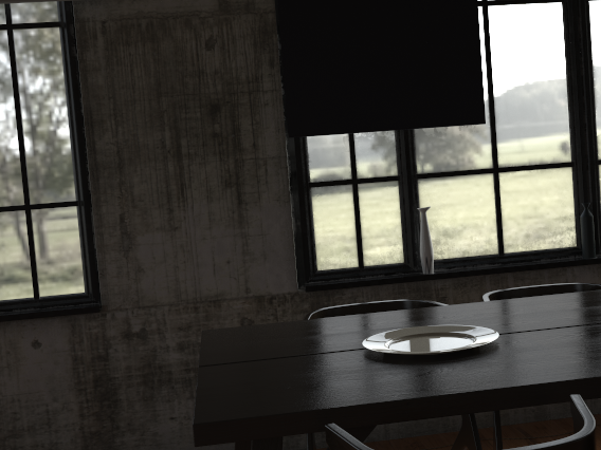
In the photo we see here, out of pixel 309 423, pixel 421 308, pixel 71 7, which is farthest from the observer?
pixel 71 7

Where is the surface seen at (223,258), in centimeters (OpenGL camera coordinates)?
(-45, -20, -558)

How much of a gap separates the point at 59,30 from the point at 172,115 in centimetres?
81

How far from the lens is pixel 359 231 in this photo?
574cm

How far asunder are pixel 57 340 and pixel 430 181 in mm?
2398

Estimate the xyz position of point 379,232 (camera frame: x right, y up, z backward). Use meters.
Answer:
(0.49, -0.05, -5.76)

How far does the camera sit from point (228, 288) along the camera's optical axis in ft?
18.4

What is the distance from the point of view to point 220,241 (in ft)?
18.3

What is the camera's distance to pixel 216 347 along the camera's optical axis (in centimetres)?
394

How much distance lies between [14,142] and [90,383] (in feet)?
4.81

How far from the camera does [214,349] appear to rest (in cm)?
389

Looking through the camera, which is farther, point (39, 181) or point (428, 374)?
point (39, 181)

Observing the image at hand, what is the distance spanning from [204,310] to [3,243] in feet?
3.98

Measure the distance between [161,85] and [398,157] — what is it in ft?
4.84

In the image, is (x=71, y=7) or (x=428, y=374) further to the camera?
(x=71, y=7)

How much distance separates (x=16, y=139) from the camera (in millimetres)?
5542

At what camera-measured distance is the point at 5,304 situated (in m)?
5.58

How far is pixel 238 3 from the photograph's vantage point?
550 cm

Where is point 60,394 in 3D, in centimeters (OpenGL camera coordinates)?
(-138, -98, -555)

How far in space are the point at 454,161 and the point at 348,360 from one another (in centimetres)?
262

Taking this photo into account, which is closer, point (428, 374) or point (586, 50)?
point (428, 374)

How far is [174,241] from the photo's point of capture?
555cm

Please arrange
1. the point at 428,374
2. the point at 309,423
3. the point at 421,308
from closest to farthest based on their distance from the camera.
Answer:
the point at 309,423, the point at 428,374, the point at 421,308
